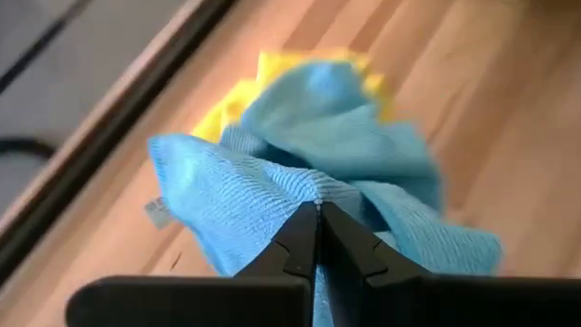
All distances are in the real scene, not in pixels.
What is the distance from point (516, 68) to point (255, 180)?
25.0cm

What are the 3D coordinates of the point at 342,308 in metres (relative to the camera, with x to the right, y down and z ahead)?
(0.013, 0.036, 0.076)

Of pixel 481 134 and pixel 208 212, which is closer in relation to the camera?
pixel 208 212

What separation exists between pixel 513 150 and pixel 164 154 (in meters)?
0.263

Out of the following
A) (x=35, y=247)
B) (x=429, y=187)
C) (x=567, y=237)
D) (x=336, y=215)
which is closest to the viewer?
(x=336, y=215)

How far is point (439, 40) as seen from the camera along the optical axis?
269 mm

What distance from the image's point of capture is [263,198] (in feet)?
0.473

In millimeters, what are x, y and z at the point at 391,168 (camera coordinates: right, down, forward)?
(61, 3, 184)

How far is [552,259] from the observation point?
0.214m

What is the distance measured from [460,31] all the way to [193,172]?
0.848ft

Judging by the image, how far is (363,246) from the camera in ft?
0.232

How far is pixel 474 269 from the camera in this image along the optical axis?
11.7 cm

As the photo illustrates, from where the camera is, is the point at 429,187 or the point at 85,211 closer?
the point at 429,187

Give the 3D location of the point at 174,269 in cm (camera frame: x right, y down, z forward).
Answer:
(-8.9, 8.1, 23.3)

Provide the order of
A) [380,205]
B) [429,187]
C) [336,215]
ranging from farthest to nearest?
[429,187] → [380,205] → [336,215]

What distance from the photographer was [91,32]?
4.282 feet

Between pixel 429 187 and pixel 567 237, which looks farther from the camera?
pixel 567 237

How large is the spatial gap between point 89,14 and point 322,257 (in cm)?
168.4

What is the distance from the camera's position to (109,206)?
250 millimetres

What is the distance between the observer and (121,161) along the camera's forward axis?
26.0 centimetres

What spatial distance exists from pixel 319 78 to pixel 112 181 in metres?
0.191

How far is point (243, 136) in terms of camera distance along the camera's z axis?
0.192 meters

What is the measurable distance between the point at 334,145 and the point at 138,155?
0.173m
